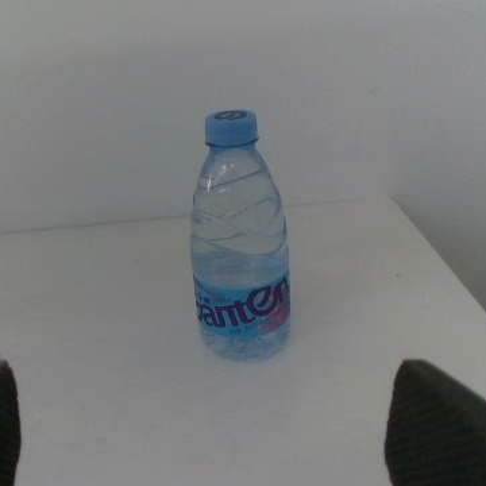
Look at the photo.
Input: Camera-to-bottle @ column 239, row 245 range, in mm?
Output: 373 millimeters
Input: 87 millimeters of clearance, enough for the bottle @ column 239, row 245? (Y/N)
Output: Y
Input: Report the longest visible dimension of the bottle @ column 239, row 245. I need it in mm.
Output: 162 millimeters
